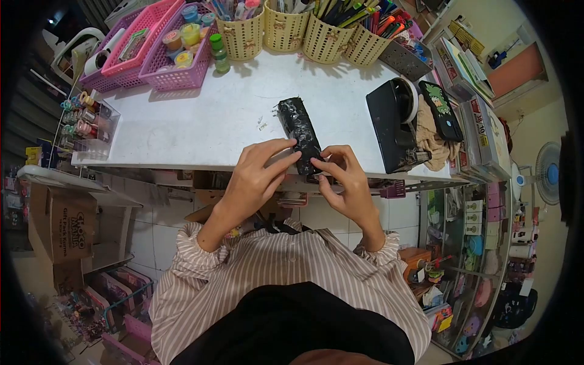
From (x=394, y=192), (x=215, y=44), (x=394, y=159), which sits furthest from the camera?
(x=394, y=192)

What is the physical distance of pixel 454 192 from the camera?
3.448 ft

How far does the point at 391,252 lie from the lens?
312 millimetres

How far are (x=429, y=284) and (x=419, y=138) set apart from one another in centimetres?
139.0

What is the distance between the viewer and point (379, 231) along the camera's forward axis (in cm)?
30.1

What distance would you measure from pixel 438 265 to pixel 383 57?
4.448 feet

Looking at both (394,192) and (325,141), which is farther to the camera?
(394,192)

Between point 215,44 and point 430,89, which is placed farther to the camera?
point 430,89

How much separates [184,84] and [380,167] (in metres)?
0.378

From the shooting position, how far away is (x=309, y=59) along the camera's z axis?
0.322 m

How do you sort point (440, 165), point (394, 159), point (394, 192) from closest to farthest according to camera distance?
point (394, 159) < point (440, 165) < point (394, 192)

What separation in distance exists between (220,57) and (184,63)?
0.247ft

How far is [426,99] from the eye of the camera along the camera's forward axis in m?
0.309

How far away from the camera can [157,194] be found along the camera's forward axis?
0.711m

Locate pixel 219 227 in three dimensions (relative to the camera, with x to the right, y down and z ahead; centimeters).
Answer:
(-10.3, 7.3, 26.3)

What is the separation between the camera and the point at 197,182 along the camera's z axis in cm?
54.9

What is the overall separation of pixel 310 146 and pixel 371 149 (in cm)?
12.0

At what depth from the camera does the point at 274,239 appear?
40.9 centimetres

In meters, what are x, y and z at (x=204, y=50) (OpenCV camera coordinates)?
(-0.163, -0.249, 0.275)

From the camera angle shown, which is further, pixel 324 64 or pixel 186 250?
pixel 324 64

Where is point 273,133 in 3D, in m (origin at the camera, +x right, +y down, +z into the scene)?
(-0.023, -0.072, 0.291)

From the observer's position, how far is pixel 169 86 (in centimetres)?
26.3

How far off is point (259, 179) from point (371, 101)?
255 mm
